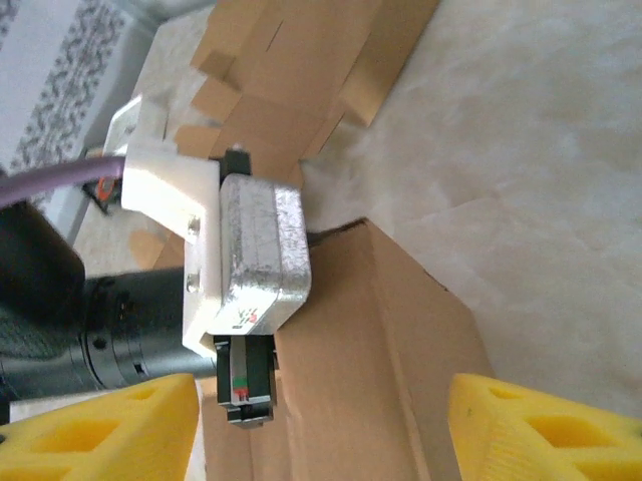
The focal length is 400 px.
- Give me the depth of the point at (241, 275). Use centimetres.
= 10.6
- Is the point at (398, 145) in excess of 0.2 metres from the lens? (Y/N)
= Y
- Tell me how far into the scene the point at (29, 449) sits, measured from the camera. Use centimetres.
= 6.0
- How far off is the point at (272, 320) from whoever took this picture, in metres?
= 0.127
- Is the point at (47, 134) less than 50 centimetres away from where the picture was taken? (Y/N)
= N
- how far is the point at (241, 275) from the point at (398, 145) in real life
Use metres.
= 0.245
